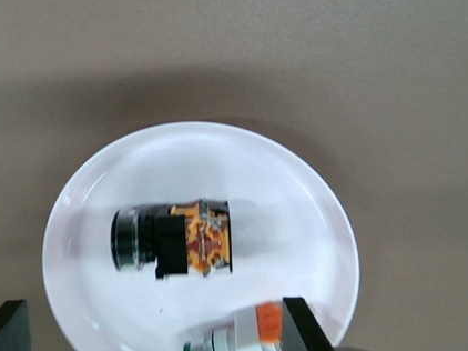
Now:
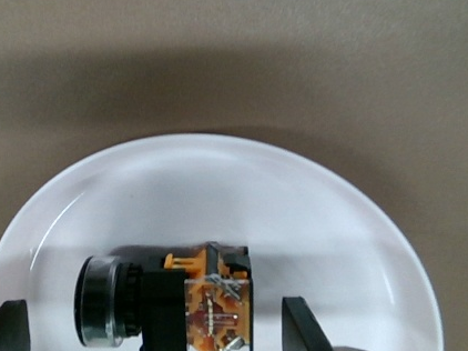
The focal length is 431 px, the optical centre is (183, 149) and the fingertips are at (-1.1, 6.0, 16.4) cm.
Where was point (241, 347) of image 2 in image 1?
[224, 266]
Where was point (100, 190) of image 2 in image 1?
[123, 165]
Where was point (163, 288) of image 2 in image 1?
[170, 226]
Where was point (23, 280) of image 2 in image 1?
[69, 232]
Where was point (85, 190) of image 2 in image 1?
[112, 165]
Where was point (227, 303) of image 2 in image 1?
[214, 234]
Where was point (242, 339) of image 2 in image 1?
[224, 259]
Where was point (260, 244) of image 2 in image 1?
[236, 199]
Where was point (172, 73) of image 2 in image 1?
[171, 83]
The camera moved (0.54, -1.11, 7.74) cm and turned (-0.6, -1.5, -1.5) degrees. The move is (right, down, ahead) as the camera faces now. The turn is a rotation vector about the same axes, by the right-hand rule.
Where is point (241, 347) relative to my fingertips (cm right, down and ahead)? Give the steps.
In image 1: (224, 266)
Lens distortion: small
Corrected for the turn = (224, 266) rotated by (0.6, 1.5, 1.5) degrees = (232, 263)
Shift in y = 263 - 347 = -84 px
Pixels from centre = 263 - 149 = 114 px
Depth = (focal length × move down - pixels from centre × move ahead) / shift = (431 × (-1.11) - 114 × 7.74) / (-84) = (-478.41 - 882.36) / (-84) = -1360.77 / (-84) = 16.2 cm
Right of the camera = (x - centre x) × depth / focal length = (241 - 183) × 16.2 / 431 = 2.2 cm
Down from the camera = (y - centre y) × depth / focal length = (347 - 149) × 16.2 / 431 = 7.4 cm
Offset = (right, down, depth) - fingertips = (2.2, 7.4, 16.2) - (-1.1, 6.0, 16.4) = (3.3, 1.4, -0.2) cm
If I closed now, would that point be between the fingertips? maybe
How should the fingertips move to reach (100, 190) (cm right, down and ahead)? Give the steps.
In image 1: (123, 165)
Lens distortion: small
Corrected for the turn = (123, 165) rotated by (0.6, 1.5, 1.5) degrees = (134, 159)
Shift in x = 134 - 100 = 34 px
Pixels from centre = 134 - 183 = -49 px
Depth = (focal length × move right - pixels from centre × move ahead) / shift = (431 × 0.54 - (-49) × 7.74) / 34 = (232.74 - (-379.26)) / 34 = 612 / 34 = 18.0 cm
Right of the camera = (x - centre x) × depth / focal length = (100 - 183) × 18.0 / 431 = -3.5 cm
Down from the camera = (y - centre y) × depth / focal length = (190 - 149) × 18.0 / 431 = 1.7 cm
Offset = (right, down, depth) - fingertips = (-3.5, 1.7, 18.0) - (-1.1, 6.0, 16.4) = (-2.4, -4.3, 1.6) cm
If I closed now, would that point be between the fingertips? no
